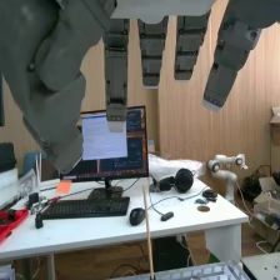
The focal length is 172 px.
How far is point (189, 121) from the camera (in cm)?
253.9
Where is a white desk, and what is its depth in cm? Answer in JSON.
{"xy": [186, 219], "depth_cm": 73.4}
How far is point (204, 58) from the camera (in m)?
2.535
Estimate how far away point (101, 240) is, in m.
0.655
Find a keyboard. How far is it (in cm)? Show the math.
Location: (85, 208)
Edge pixels: (42, 211), (127, 206)
Size in pixels = √((127 − 42)² + (211 − 206)²) = 85 px
Actual size ≈ 42.7 cm
Distance from the camera = focal length × actual size ÷ size in pixels = 172 × 42.7 ÷ 85 = 86.4 cm
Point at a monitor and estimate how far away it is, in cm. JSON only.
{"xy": [105, 146], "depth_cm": 102.5}
